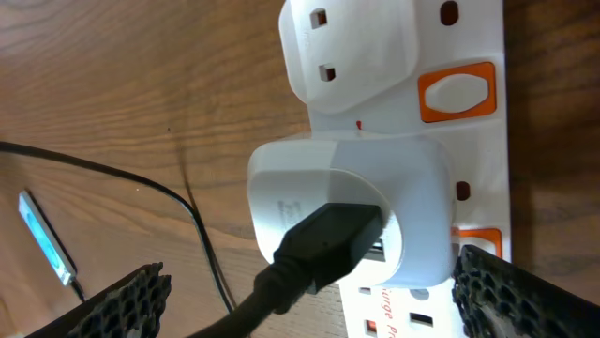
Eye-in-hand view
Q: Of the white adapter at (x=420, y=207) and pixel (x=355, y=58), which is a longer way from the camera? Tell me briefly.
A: Depth comparison of the white adapter at (x=420, y=207) and pixel (x=355, y=58): the farther is pixel (x=355, y=58).
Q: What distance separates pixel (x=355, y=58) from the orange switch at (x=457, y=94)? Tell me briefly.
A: A straight line from pixel (x=355, y=58) to the orange switch at (x=457, y=94) would be 0.034 m long.
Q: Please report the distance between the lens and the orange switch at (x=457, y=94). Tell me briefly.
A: The orange switch at (x=457, y=94) appears at a camera distance of 0.093 m.
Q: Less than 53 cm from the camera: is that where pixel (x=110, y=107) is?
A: Yes.
